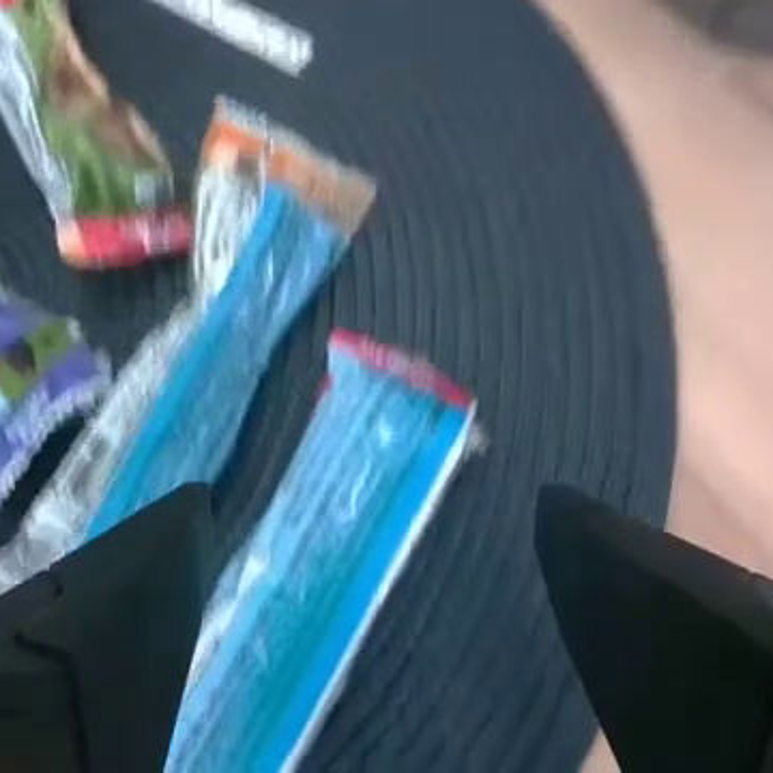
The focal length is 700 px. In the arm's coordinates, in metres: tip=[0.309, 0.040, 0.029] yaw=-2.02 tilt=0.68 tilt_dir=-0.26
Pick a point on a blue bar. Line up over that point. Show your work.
Blue bar: at (321, 535)
Spot straight below the gripper: (386, 530)
Offset right in the picture ≈ -0.013 m
Offset up in the picture ≈ -0.002 m
Picture right, in the arm's axes = (cos(yaw), sin(yaw)) = (cos(-2.02), sin(-2.02)) = (-0.434, -0.901)
Picture up, in the arm's axes = (-sin(yaw), cos(yaw)) = (0.901, -0.434)
Move = offset right × picture right + offset up × picture up = -0.013 × (-0.434, -0.901) + (-0.002) × (0.901, -0.434) = (0.004, 0.013) m
New position = tip + move = (0.309, 0.040) + (0.004, 0.013) = (0.313, 0.053) m
Distance to move = √(0.004² + 0.013²) = 0.014 m
Lined up to begin with (within 0.02 m)? 0.014 < 0.02, so yes
